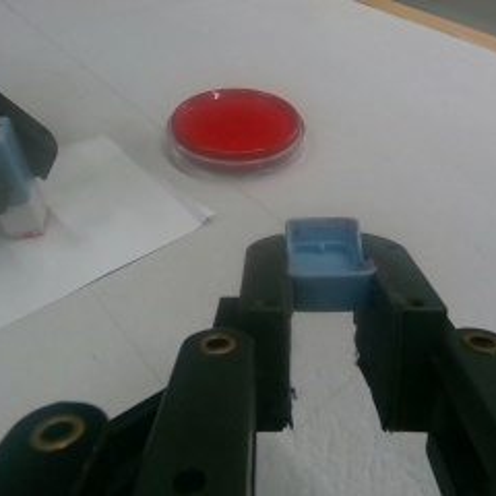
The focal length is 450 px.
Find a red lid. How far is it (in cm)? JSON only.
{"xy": [236, 125], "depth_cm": 26.3}
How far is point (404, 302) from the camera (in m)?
0.08
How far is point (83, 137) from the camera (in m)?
0.27
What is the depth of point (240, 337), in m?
0.07
